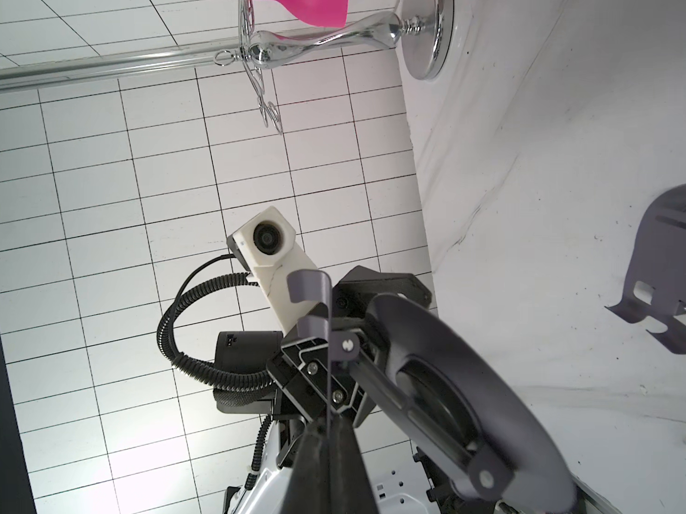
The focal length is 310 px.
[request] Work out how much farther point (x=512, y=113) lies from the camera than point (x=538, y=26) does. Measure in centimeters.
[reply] 5.5cm
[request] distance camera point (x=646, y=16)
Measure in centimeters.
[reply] 23.0cm
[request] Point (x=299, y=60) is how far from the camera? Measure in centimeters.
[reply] 72.7cm
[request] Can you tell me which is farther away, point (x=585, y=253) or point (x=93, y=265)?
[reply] Point (x=93, y=265)
